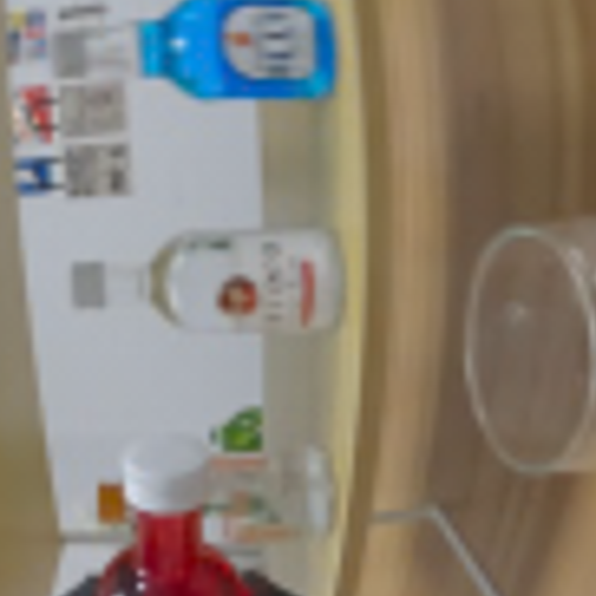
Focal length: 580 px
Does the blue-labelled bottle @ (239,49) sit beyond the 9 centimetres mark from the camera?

yes

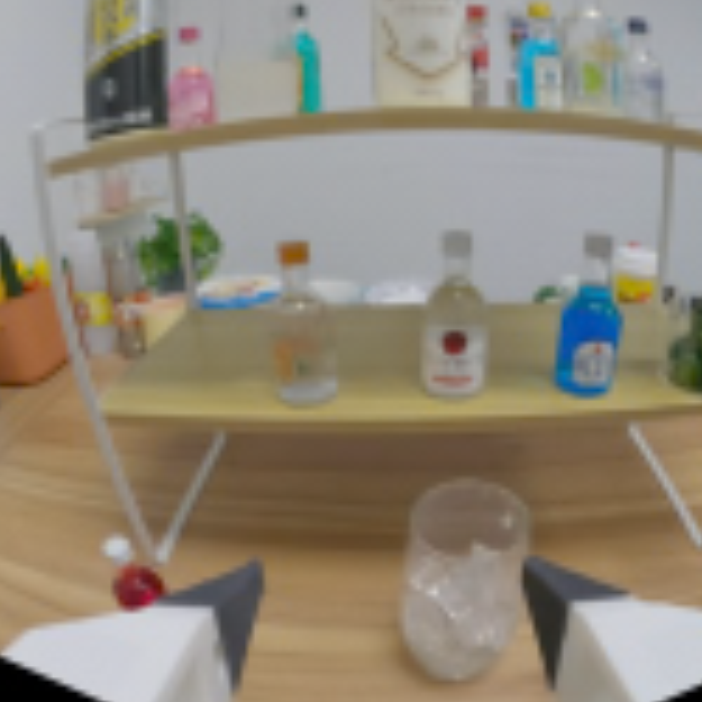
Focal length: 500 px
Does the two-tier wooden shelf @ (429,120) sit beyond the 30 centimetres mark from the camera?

no

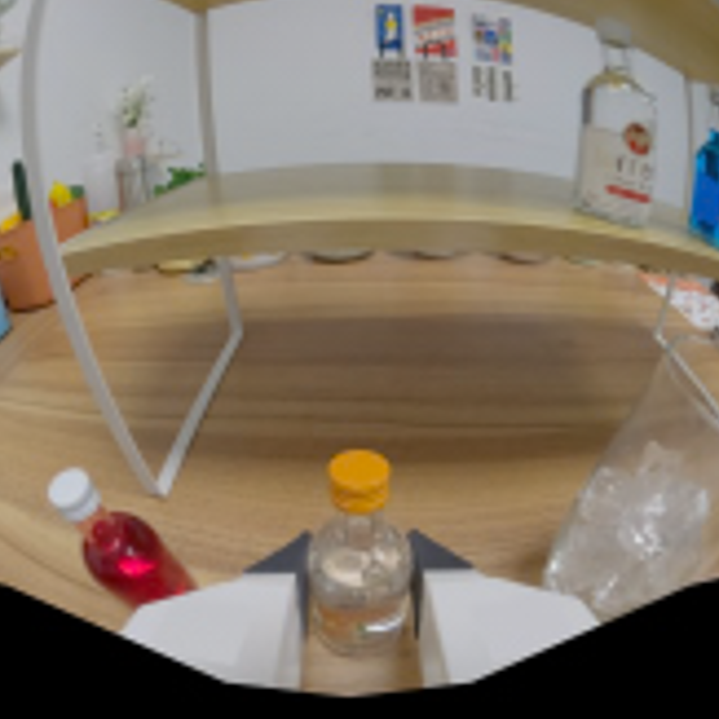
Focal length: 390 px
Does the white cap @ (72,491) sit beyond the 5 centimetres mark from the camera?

yes

